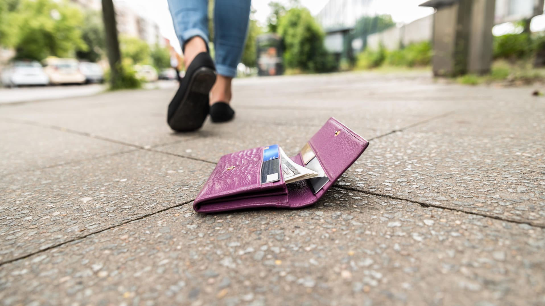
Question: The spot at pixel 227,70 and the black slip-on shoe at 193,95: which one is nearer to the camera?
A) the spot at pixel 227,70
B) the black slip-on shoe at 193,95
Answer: B)

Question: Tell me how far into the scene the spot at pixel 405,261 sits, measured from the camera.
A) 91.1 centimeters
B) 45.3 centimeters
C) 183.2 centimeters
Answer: B)

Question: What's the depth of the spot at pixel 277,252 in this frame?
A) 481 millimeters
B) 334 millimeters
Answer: A)

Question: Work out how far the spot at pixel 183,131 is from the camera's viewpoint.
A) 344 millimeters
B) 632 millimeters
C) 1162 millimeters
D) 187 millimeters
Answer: C)

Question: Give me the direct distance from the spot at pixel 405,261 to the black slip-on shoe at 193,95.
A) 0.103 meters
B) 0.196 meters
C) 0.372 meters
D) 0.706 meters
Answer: D)

